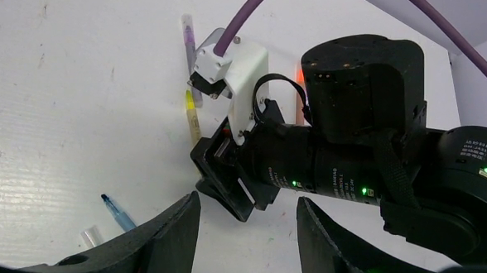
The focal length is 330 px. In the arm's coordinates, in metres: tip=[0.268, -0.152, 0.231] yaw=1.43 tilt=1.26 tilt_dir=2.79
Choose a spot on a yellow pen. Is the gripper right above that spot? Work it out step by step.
Yellow pen: pixel (190, 103)
Going straight down, the gripper lands at: (135, 237)
Error right in the image ≈ 0.038 m
Error up in the image ≈ 0.156 m
Image right, in the arm's axes = (cos(yaw), sin(yaw)) = (cos(1.43), sin(1.43)) = (0.140, 0.990)
Image up, in the arm's axes = (-sin(yaw), cos(yaw)) = (-0.990, 0.140)
Move = error right × image right + error up × image up = 0.038 × (0.140, 0.990) + 0.156 × (-0.990, 0.140) = (-0.149, 0.059) m
Target = tip + move = (0.268, -0.152) + (-0.149, 0.059) = (0.119, -0.093) m
Distance to move = √((-0.149)² + 0.059²) = 0.160 m
Lined up (within 0.02 m)? 0.160 ≥ 0.02, so no
